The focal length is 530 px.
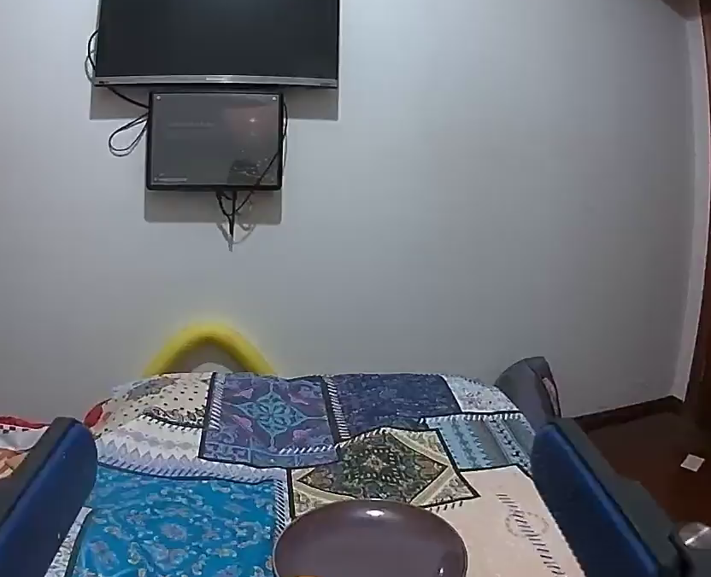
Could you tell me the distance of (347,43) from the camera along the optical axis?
60.41 inches

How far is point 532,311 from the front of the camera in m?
1.88

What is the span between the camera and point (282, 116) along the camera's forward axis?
4.765 feet

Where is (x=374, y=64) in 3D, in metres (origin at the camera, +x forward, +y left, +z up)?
(1.568, -0.069, 0.711)

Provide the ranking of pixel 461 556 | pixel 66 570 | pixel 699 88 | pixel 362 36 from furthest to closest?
1. pixel 699 88
2. pixel 362 36
3. pixel 461 556
4. pixel 66 570

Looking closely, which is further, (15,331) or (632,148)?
(632,148)

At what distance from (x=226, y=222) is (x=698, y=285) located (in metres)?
2.05

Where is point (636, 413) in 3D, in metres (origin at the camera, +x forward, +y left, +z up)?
(2.141, -1.304, -0.580)

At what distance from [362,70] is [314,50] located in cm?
18.6

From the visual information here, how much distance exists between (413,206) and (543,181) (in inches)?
20.76

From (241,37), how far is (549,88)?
3.629ft

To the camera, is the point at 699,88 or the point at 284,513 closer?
the point at 284,513

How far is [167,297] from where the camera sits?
59.99 inches

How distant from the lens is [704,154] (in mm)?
1955

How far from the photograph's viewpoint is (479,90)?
65.96 inches

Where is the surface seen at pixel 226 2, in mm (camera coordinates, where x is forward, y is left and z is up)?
(1350, 369, 840)

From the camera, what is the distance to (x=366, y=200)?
1.64 m

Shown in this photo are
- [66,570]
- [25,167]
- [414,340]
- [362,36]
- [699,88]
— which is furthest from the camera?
[699,88]

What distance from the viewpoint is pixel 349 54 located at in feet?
5.06

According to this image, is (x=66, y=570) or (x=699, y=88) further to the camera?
(x=699, y=88)

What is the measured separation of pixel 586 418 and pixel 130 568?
2.06m

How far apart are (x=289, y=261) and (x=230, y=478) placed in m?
1.01

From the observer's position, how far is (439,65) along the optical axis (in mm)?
1623
